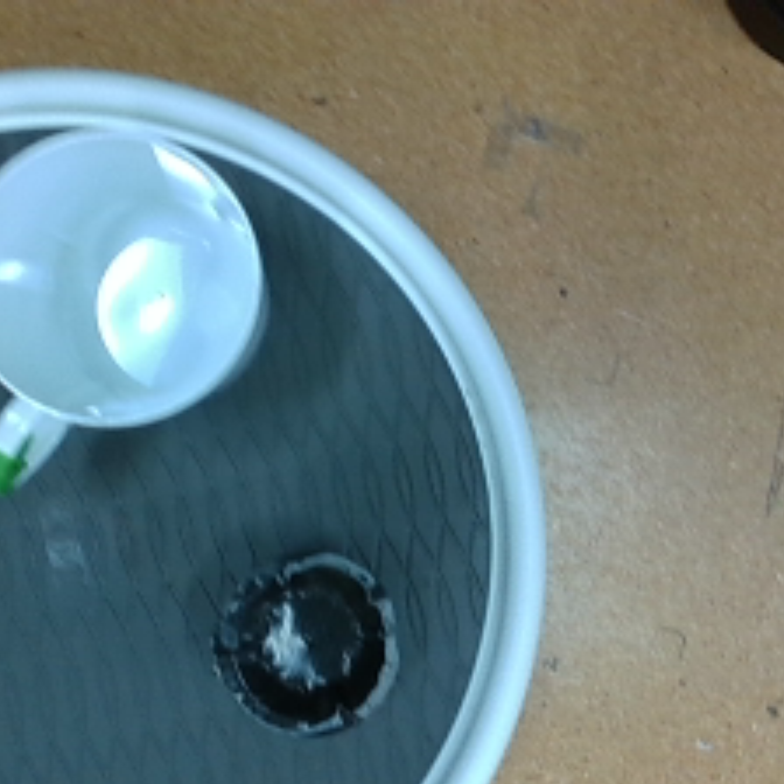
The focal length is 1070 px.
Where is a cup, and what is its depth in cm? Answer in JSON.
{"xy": [110, 274], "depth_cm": 33.0}
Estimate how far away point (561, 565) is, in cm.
51.5
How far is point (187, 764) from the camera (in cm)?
33.8
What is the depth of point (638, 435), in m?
0.516
